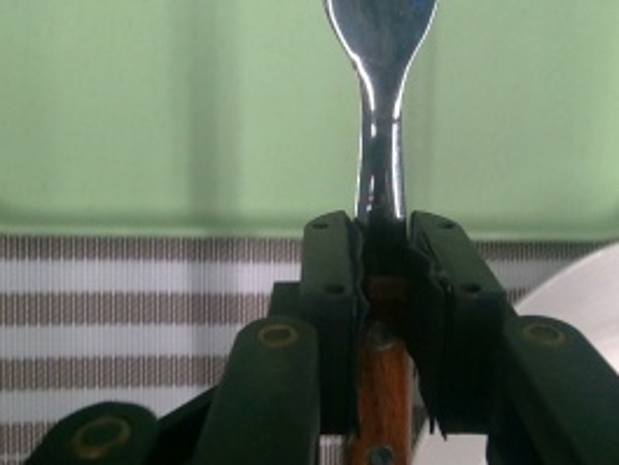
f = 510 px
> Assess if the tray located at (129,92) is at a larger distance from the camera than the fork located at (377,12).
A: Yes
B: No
A
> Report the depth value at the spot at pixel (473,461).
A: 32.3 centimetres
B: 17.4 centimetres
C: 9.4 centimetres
B
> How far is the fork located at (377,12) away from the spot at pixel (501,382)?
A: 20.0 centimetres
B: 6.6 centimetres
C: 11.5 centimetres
B
